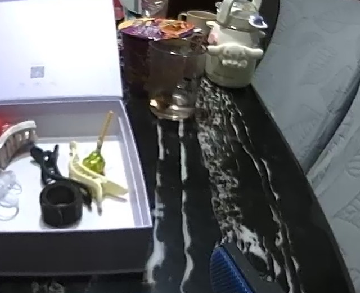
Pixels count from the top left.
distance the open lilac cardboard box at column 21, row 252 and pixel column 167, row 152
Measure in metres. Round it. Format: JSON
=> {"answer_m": 0.25}
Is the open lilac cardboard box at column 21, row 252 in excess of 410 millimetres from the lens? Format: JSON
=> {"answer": false}
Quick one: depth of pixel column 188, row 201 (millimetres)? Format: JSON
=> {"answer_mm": 385}
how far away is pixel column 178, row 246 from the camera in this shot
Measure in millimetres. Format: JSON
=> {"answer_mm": 330}
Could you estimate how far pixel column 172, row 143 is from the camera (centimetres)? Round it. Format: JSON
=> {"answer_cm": 47}
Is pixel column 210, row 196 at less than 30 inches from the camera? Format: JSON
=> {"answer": true}
